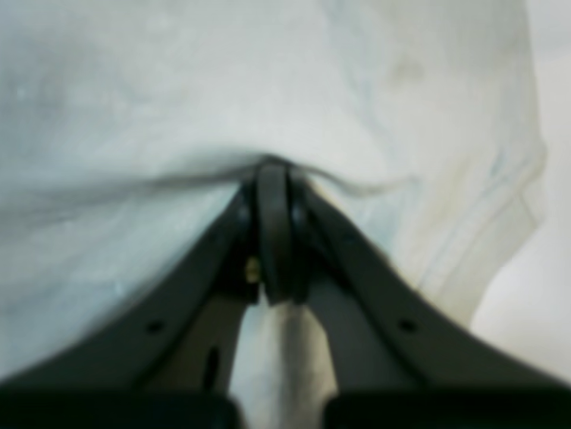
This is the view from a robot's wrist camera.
The camera is separated from point 18,146 by 3.8 in.
In camera coordinates, point 470,112 has a depth of 4.2 in.
Point 400,185 has a depth from the camera of 4.4 in.
The distance separating point 83,85 and point 18,146 is roughly 1.1 in.
Point 498,285 appears at a camera distance of 4.6 in.
With point 282,215 set to zero depth, point 444,205 sits at 0.8 in.
The distance of point 282,215 from point 498,285 is about 3.4 in.
From where the picture was taken, point 83,85 is about 3.8 in away.
